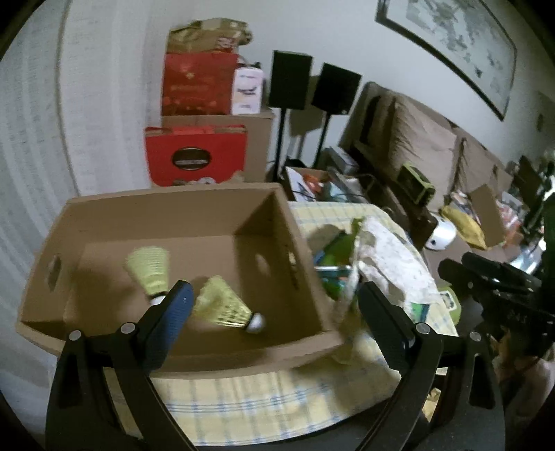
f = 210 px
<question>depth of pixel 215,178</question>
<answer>25.0 in</answer>
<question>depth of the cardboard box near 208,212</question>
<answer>11.9 in</answer>
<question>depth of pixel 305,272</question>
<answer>8.1 in</answer>
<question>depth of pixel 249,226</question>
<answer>13.2 in</answer>
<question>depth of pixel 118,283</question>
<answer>9.4 in</answer>
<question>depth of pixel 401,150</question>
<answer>32.1 in</answer>
